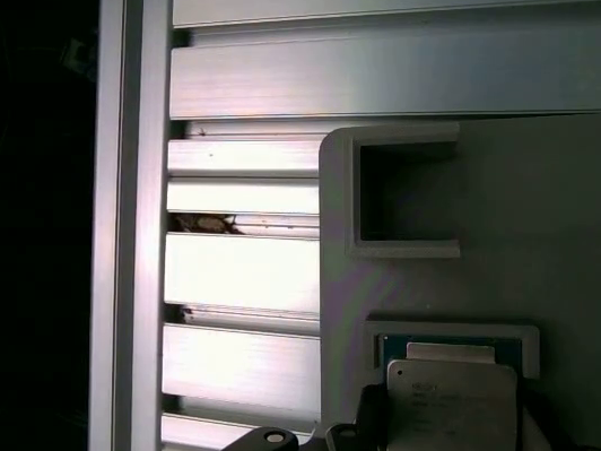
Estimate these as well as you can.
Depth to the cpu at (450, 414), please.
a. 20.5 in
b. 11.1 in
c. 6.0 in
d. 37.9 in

c

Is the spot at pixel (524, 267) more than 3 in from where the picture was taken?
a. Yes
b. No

a

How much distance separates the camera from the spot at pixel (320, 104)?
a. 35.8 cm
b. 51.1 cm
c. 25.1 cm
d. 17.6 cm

d

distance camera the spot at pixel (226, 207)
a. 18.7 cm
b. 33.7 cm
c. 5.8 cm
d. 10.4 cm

a

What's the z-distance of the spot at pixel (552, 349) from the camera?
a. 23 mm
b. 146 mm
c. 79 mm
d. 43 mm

b

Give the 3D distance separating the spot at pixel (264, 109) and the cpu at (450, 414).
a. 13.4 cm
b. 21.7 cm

a

